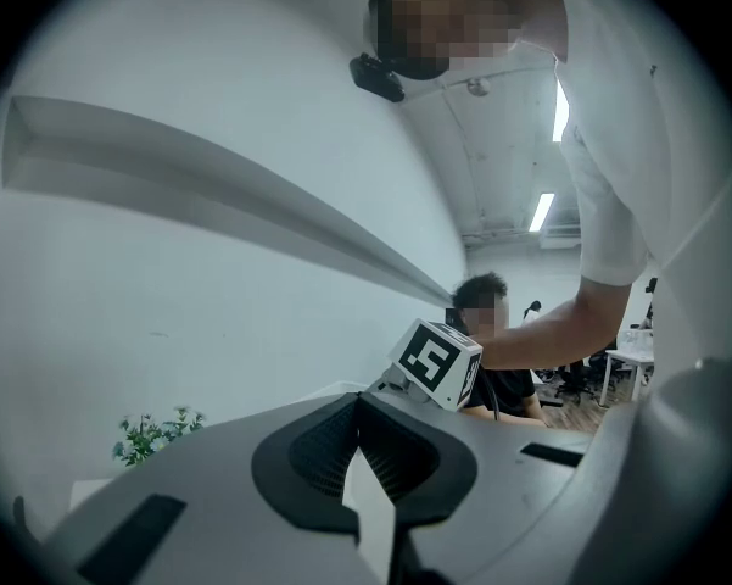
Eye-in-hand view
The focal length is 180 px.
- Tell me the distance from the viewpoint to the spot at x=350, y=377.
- 87.5 centimeters
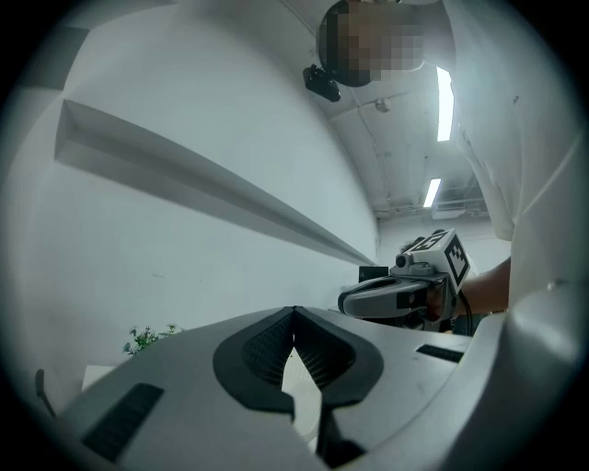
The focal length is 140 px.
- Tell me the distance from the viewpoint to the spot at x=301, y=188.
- 88.0 centimeters
